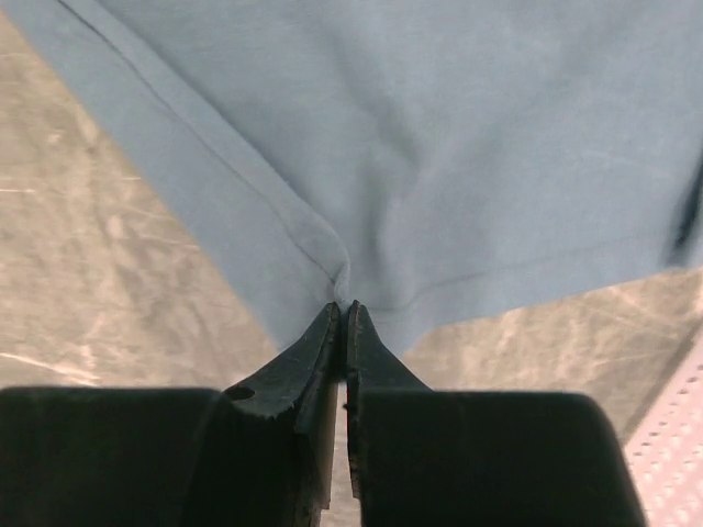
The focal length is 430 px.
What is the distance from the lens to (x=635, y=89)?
0.165m

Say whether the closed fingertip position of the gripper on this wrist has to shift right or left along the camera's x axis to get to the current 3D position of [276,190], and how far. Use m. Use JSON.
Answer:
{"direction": "left", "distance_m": 0.027}

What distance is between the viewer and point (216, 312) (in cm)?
19.1

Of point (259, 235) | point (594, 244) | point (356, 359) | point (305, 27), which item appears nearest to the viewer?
point (356, 359)

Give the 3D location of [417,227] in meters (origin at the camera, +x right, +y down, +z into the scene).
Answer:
(0.024, -0.014, 0.182)

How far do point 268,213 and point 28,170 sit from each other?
84mm

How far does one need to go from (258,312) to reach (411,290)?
0.226ft

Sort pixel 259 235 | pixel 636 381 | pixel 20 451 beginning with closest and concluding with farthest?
1. pixel 20 451
2. pixel 259 235
3. pixel 636 381

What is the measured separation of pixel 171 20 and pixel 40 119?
5.6 centimetres

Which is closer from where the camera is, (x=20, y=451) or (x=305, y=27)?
(x=20, y=451)

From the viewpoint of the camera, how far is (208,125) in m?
0.151

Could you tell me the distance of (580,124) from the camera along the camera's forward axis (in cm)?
17.0

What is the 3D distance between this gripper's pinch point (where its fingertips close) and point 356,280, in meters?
0.039

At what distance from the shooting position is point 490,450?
0.031m

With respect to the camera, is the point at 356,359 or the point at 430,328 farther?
the point at 430,328

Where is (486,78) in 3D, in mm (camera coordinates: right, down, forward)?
(46, -66, 156)

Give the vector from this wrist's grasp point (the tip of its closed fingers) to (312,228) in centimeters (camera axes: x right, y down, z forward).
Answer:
(-1.4, -3.1, 2.3)

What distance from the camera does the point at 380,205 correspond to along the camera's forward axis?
17.3 cm

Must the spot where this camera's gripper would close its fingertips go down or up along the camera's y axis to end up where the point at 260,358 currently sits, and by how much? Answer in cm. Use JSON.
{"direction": "down", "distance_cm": 2.8}

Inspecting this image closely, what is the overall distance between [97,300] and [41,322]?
2.7 cm

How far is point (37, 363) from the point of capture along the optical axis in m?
0.191

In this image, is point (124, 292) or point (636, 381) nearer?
point (124, 292)

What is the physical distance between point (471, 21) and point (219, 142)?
0.319ft

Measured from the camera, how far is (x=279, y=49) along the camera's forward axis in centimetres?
14.3

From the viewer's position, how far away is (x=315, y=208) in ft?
0.561

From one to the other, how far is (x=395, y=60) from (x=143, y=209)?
108 mm

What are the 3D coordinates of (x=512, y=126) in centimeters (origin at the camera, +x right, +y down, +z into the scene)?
(5.9, -5.2, 16.7)
